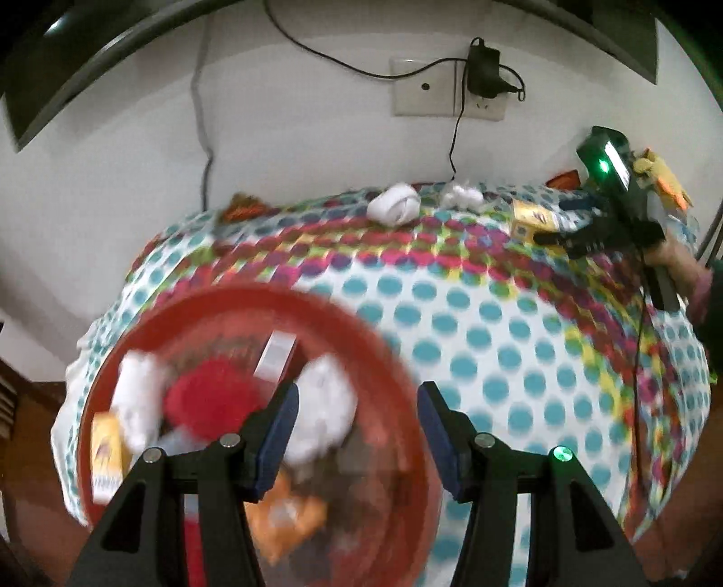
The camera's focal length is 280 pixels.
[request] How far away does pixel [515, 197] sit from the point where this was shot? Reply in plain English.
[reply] Approximately 0.357 metres.
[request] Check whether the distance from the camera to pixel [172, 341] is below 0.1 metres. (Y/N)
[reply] N
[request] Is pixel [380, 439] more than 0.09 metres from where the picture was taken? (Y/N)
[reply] Y
